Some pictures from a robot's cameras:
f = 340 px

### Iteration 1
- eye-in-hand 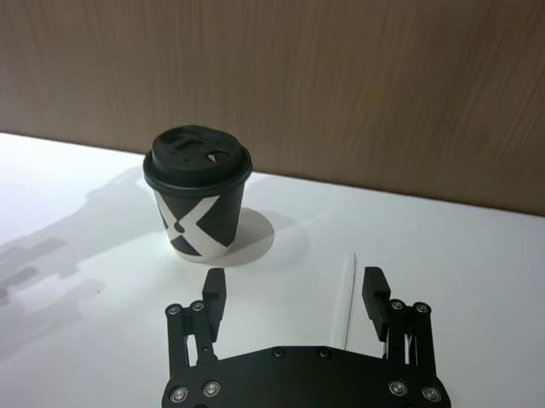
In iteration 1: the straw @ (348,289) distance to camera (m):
0.305
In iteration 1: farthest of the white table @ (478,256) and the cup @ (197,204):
white table

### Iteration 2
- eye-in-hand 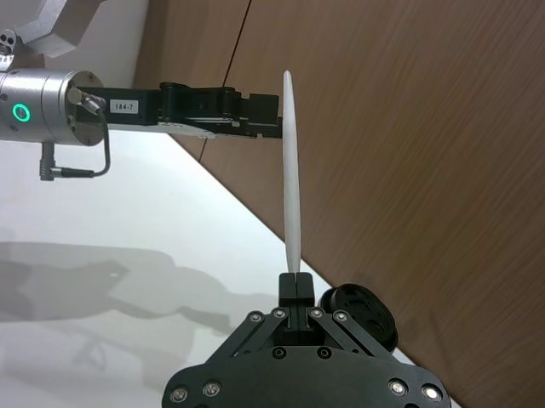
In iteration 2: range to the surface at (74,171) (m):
0.259
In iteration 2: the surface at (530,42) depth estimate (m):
0.350
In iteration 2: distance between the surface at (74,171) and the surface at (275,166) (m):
0.387
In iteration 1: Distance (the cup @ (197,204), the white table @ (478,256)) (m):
0.296
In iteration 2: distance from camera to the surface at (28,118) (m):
0.239
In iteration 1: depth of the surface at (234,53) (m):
0.369
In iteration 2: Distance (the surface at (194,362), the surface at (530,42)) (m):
0.490
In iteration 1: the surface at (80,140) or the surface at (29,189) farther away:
surface at (80,140)
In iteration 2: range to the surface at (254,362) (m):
0.112
